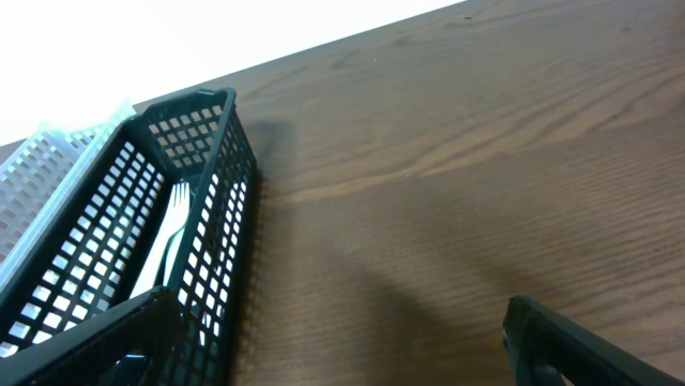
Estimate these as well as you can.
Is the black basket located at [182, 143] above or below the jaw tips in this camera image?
The black basket located at [182, 143] appears above the jaw tips in the camera image.
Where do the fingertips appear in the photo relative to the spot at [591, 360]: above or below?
The fingertips appear above the spot at [591, 360] in the photo.
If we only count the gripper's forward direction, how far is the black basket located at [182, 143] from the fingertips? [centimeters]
I'd say 27.9 cm.
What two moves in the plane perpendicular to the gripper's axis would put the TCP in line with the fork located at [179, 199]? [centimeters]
Aligning the claw with the fork located at [179, 199] in the gripper's frame takes 15.9 cm to the left and 7.8 cm down.
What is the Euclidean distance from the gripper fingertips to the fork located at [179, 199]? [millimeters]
Estimated at 294 mm.
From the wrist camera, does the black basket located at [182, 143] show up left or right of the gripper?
left
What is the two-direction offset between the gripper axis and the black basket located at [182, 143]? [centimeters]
It's 16.7 cm to the left and 3.4 cm down.
